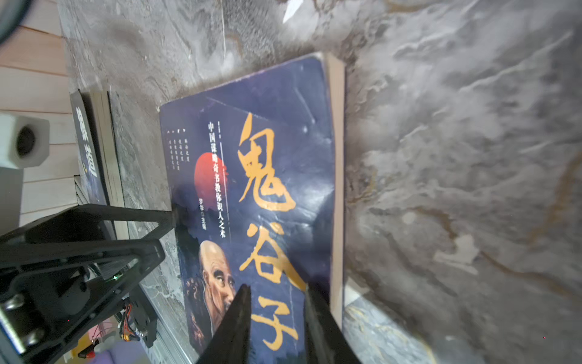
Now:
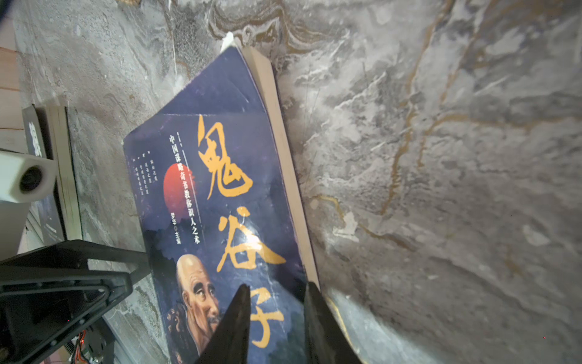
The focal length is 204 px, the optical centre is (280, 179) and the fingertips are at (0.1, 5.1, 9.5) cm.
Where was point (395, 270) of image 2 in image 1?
[539, 321]
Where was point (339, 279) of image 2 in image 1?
[438, 315]
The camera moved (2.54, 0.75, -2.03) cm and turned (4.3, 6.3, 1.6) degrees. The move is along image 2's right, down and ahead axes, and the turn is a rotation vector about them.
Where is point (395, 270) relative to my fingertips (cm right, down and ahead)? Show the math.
Same point in image 1: (539, 321)
Lens distortion: small
With the camera's turn undone = (539, 321) rotated by (-4.3, -6.3, -1.6) degrees = (502, 319)
Disparity in x = 502 - 395 = 107 px
Pixels from centre = 502 - 280 = 222 px
Depth = (focal length * move right - pixels from centre * move ahead) / disparity = (204 * 2.54 - 222 * (-2.03)) / 107 = (518.16 - (-450.66)) / 107 = 968.82 / 107 = 9.1 cm
Right of the camera ≈ 5.1 cm
Down from the camera ≈ 3.7 cm
Offset = (right, down, depth) - fingertips = (5.1, 3.7, 9.1) - (0.1, 5.1, 9.5) = (5.0, -1.4, -0.4) cm
Between the fingers? no
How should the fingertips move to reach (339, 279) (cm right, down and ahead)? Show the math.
Same point in image 1: (438, 315)
Lens distortion: small
With the camera's turn undone = (438, 315) rotated by (-4.3, -6.3, -1.6) degrees = (415, 322)
Disparity in x = 415 - 339 = 76 px
Pixels from centre = 415 - 280 = 135 px
Depth = (focal length * move right - pixels from centre * move ahead) / disparity = (204 * 2.54 - 135 * (-2.03)) / 76 = (518.16 - (-274.05)) / 76 = 792.21 / 76 = 10.4 cm
Right of the camera ≈ 3.0 cm
Down from the camera ≈ 4.8 cm
Offset = (right, down, depth) - fingertips = (3.0, 4.8, 10.4) - (0.1, 5.1, 9.5) = (2.9, -0.3, 0.9) cm
Between the fingers? maybe
